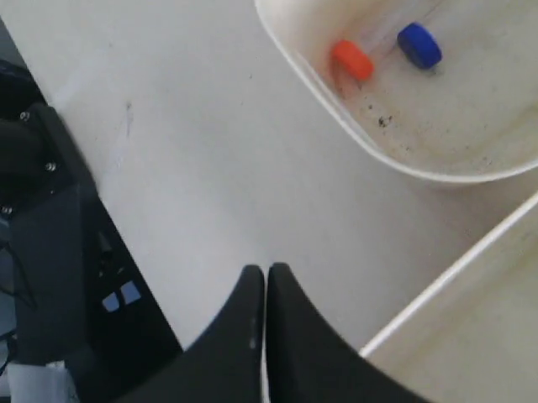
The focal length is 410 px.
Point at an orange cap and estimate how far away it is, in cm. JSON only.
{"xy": [346, 52], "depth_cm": 31.6}
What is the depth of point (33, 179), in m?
0.396
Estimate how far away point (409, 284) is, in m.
0.296
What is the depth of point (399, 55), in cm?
32.1
